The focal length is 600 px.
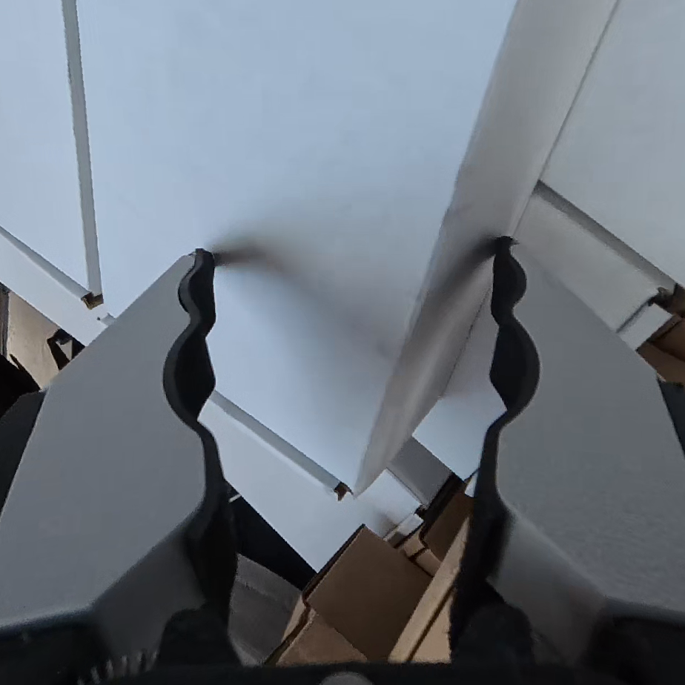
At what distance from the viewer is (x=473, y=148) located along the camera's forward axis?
0.102 m

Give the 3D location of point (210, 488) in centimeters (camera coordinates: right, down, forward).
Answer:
(-1.6, 1.7, 7.7)

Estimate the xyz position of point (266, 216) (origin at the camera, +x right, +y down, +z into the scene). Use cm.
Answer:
(-1.7, -3.0, 13.6)

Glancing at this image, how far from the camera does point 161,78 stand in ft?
0.439

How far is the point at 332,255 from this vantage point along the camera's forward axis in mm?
130

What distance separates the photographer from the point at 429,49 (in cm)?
9.6

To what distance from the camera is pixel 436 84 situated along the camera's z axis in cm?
9.8

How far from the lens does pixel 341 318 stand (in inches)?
5.46

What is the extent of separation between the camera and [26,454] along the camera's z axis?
82 millimetres

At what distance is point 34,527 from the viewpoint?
2.87 inches

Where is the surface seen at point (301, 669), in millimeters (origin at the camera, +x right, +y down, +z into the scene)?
(-4, 29, 56)

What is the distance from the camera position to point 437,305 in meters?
0.134
